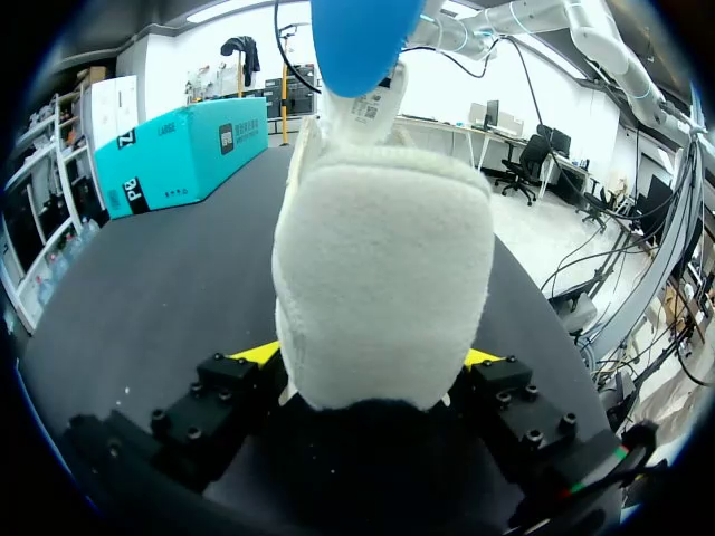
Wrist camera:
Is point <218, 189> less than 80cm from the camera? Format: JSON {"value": true}
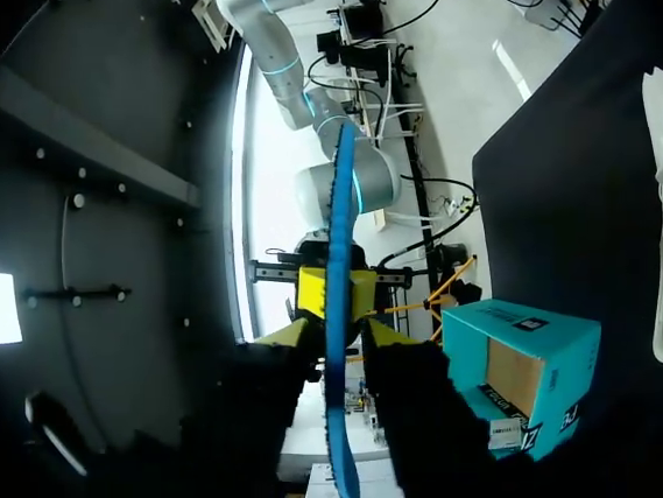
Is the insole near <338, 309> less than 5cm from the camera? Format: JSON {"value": false}
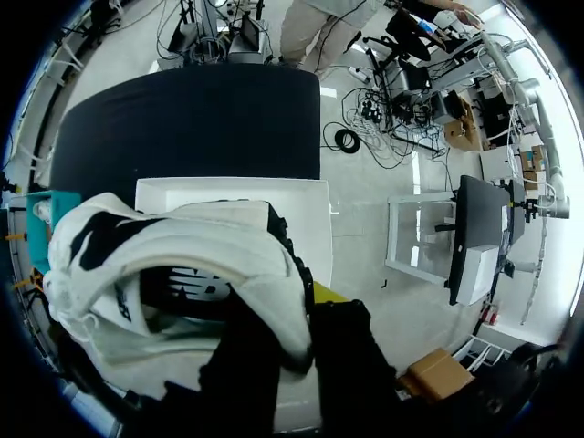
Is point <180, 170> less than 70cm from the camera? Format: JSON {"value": true}
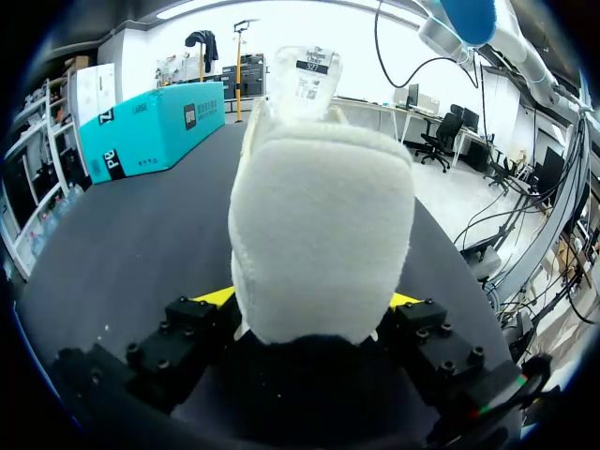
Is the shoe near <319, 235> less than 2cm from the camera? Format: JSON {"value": false}
